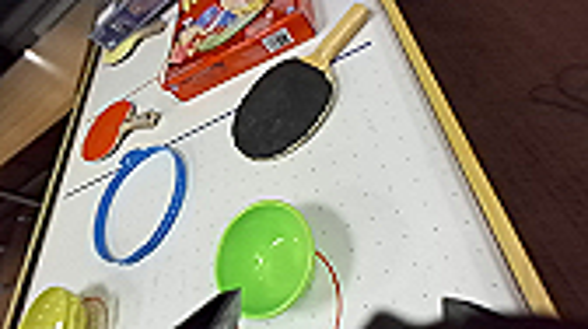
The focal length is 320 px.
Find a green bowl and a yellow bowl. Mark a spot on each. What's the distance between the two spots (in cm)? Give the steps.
Green bowl: at (260, 257), depth ~ 34.4 cm
Yellow bowl: at (54, 313), depth ~ 46.1 cm
Gap in the image plane ~ 33.5 cm
Depth gap = 46.1 - 34.4 = 11.7 cm
Straight-line distance = sqrt(gap in the image plane**2 + depth gap**2) = sqrt(33.5**2 + 11.7**2) = 35.5 cm
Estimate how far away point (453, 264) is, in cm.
25.6
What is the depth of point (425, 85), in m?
0.326
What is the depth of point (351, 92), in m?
0.390
